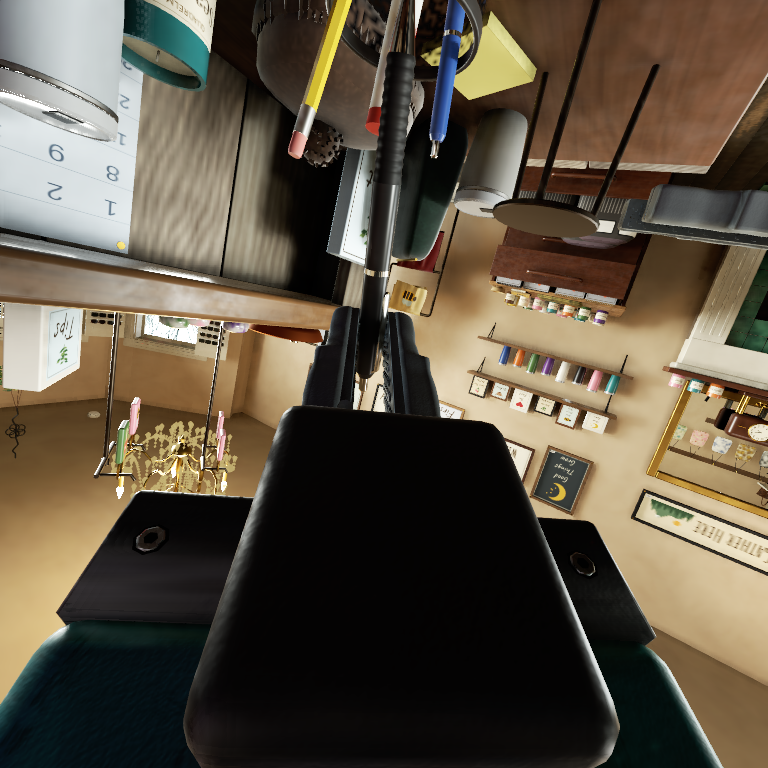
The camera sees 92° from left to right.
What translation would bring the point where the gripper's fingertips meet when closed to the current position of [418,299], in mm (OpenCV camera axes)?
(303, -704, 3023)

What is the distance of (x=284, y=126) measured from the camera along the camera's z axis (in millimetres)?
559

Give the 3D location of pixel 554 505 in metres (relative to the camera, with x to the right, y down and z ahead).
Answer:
(1.462, 1.042, 3.168)

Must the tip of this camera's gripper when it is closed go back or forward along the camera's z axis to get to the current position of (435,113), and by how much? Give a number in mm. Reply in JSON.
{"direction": "forward", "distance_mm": 50}

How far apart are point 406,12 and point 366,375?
12.1 centimetres

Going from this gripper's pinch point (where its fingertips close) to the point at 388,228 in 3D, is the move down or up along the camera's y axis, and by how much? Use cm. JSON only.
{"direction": "up", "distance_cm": 3.1}

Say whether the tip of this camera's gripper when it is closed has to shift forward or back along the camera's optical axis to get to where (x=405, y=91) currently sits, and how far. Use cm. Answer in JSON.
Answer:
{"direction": "back", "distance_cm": 5.4}

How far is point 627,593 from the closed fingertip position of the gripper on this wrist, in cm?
13.1

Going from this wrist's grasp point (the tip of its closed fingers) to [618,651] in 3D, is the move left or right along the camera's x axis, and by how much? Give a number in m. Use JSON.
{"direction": "right", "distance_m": 0.037}

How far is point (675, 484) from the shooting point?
2724mm

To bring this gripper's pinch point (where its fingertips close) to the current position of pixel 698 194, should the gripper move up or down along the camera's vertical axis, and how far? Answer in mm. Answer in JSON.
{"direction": "up", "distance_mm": 69}

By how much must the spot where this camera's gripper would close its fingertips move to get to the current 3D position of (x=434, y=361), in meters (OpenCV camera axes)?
(0.502, -0.195, 3.465)

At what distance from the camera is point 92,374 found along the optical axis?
13.971 feet

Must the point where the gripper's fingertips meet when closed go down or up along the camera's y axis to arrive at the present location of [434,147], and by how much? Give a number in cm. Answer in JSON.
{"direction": "up", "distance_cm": 11.8}

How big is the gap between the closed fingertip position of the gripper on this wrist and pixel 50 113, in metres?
0.27

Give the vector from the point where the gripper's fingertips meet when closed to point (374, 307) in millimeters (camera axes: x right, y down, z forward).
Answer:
(2, -5, -16)

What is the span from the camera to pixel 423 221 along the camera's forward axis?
487mm

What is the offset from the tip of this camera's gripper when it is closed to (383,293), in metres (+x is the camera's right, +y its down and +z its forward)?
(0.005, -0.011, -0.018)
